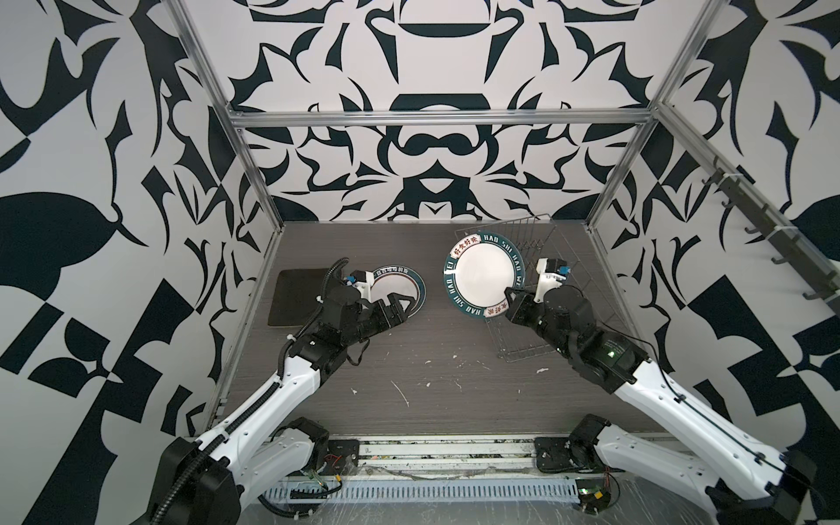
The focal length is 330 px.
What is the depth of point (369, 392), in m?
0.855
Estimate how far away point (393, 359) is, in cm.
91.0
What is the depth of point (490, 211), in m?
1.268
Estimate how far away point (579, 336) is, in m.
0.523
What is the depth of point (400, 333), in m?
0.958
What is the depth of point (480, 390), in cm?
85.8
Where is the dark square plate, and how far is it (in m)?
(285, 282), 1.049 m
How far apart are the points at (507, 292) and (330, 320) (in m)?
0.380
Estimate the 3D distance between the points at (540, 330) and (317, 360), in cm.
40.0
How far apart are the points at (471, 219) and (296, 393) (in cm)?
93.7
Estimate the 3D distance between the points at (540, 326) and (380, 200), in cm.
78.7
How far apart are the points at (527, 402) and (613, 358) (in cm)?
40.5
